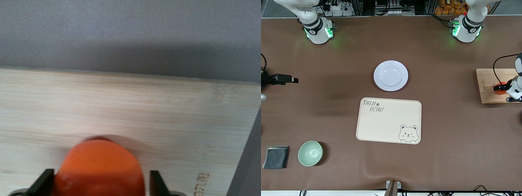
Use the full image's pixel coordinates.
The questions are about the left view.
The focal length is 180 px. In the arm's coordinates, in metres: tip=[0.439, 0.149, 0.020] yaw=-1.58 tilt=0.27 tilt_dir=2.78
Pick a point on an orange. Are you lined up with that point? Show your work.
Orange: pixel (99, 181)
Spot straight below the gripper: (104, 172)
Gap right in the picture: about 0.005 m (as if seen from straight overhead; perspective puts the point's pixel left of the landing spot)
Gap up in the picture: about 0.028 m (as if seen from straight overhead; perspective puts the point's pixel below the landing spot)
Picture right, in the arm's axes = (cos(yaw), sin(yaw)) = (cos(-1.58), sin(-1.58)) = (-0.009, -1.000)
Picture up, in the arm's axes = (-sin(yaw), cos(yaw)) = (1.000, -0.009)
Move = gap right * picture right + gap up * picture up = 0.005 * (-0.009, -1.000) + 0.028 * (1.000, -0.009) = (0.028, -0.005) m
Target = tip + move = (0.439, 0.149) + (0.028, -0.005) = (0.467, 0.144) m
Distance to move = sqrt(0.028^2 + (-0.005)^2) = 0.028 m
Lined up (within 0.02 m)? 0.028 >= 0.02, so no
